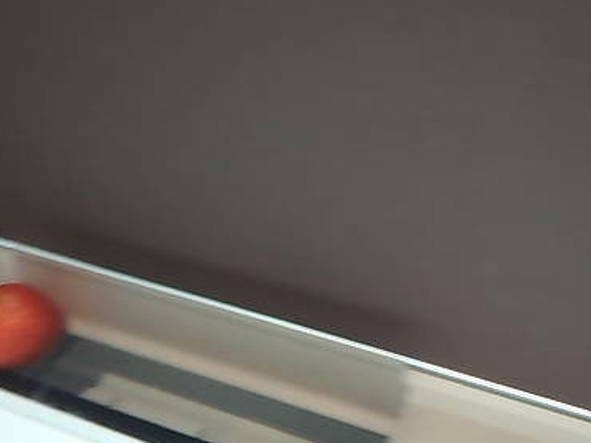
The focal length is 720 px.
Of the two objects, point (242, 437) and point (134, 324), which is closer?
point (242, 437)

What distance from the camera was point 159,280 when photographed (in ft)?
2.16

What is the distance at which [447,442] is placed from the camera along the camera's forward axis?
0.53 metres

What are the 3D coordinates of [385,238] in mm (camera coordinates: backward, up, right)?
(-504, -12, 63)

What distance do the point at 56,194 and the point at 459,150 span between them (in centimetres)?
37.1

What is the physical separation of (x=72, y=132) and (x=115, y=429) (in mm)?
233

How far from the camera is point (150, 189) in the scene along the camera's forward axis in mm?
586

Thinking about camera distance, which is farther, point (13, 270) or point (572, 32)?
point (13, 270)

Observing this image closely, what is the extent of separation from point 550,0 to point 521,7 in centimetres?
1.5

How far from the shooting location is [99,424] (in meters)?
0.58

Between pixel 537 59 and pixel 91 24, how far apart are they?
296mm

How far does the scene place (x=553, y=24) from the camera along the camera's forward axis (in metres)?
0.36

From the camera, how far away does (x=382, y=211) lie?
19.30 inches

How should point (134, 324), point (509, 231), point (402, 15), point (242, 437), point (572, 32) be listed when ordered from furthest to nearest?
1. point (134, 324)
2. point (242, 437)
3. point (509, 231)
4. point (402, 15)
5. point (572, 32)

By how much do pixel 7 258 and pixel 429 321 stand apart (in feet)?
1.46

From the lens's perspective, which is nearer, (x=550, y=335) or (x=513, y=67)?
(x=513, y=67)

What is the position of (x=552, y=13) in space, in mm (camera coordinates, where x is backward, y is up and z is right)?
(-361, 105, 129)

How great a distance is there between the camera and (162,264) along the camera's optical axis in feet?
2.10

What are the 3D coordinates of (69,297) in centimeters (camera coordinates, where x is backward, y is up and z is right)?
(-67.1, -6.9, -20.2)

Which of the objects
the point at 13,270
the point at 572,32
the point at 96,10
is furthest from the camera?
the point at 13,270

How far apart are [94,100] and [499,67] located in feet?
0.99

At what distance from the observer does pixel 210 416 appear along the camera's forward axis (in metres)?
0.57

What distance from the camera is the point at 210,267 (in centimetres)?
61.4
